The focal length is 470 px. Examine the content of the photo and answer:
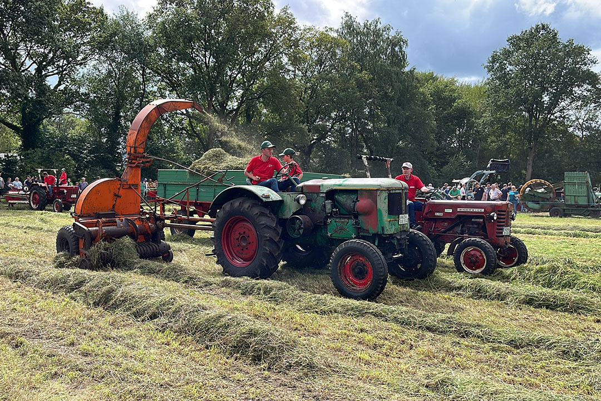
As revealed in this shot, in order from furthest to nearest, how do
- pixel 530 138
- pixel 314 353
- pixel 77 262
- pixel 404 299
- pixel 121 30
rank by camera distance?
pixel 530 138 > pixel 121 30 > pixel 77 262 > pixel 404 299 > pixel 314 353

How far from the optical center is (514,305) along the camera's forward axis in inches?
199

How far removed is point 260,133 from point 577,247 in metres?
19.4

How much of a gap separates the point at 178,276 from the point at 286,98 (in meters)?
22.4

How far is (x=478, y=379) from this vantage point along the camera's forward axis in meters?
3.03

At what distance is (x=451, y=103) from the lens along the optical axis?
3881 centimetres

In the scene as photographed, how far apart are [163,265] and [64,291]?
1477 millimetres

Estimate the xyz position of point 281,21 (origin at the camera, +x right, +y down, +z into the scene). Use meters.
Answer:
(-1.13, -10.56, 27.55)

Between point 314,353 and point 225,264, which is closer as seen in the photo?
point 314,353

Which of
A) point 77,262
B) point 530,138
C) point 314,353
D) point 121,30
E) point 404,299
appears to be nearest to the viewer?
point 314,353

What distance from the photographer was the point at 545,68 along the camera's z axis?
104 ft

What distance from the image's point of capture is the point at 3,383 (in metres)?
2.82

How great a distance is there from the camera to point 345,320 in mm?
4219

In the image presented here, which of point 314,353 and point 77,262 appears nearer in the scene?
point 314,353

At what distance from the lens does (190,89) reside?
26531 mm

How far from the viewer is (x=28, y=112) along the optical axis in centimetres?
2317

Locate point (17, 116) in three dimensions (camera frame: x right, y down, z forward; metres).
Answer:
(-15.26, -4.52, 25.17)

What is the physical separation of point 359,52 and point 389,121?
209 inches

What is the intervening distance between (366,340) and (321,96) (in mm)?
27879

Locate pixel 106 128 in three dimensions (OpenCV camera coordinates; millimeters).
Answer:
(-10731, -3987, 25828)

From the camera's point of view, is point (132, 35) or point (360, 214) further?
point (132, 35)

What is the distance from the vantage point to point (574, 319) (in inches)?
180

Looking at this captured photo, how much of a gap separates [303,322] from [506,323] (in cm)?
191
